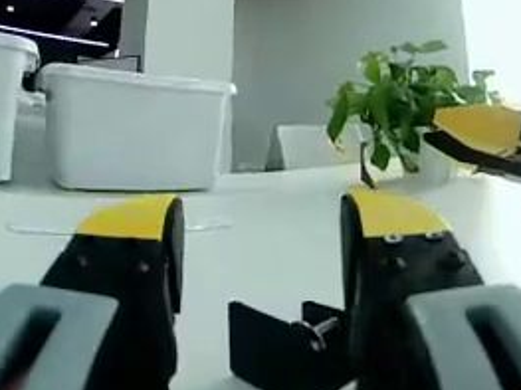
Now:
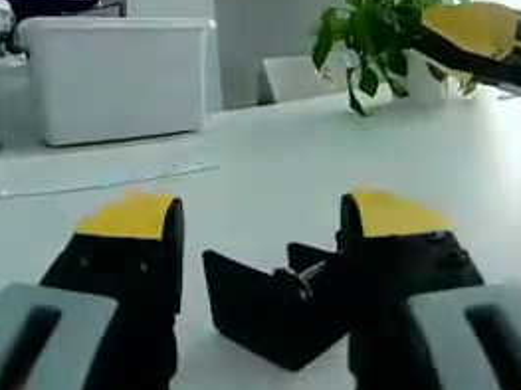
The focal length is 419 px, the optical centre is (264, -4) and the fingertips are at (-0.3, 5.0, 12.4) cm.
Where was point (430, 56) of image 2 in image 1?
[439, 149]
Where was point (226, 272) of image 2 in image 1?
[246, 321]
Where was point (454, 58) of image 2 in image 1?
[461, 153]
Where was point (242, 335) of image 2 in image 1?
[257, 376]
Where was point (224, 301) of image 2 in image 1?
[242, 346]
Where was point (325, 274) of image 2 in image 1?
[338, 328]
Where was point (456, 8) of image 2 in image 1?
[467, 105]
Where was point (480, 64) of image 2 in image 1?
[485, 159]
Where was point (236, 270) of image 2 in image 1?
[255, 318]
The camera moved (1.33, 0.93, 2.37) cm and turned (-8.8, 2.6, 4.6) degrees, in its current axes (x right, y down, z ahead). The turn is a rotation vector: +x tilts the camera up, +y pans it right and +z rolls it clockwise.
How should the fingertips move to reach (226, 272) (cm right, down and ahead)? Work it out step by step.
Match in image 1: (246, 321)
Lens distortion: too large to triangulate
Estimated depth: about 13.9 cm
Right of the camera: about -1.5 cm
Down from the camera: about 10.9 cm
From the fingertips = (right, down, depth) - fingertips = (-1.5, 10.9, 13.9) - (-0.3, 5.0, 12.4) = (-1.2, 5.9, 1.5) cm
Between the fingers? no
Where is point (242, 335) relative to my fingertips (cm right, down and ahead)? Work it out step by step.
Match in image 1: (257, 376)
Lens distortion: too large to triangulate
Estimated depth: about 13.5 cm
Right of the camera: about -0.9 cm
Down from the camera: about 14.5 cm
From the fingertips = (right, down, depth) - fingertips = (-0.9, 14.5, 13.5) - (-0.3, 5.0, 12.4) = (-0.6, 9.5, 1.1) cm
Between the fingers? no
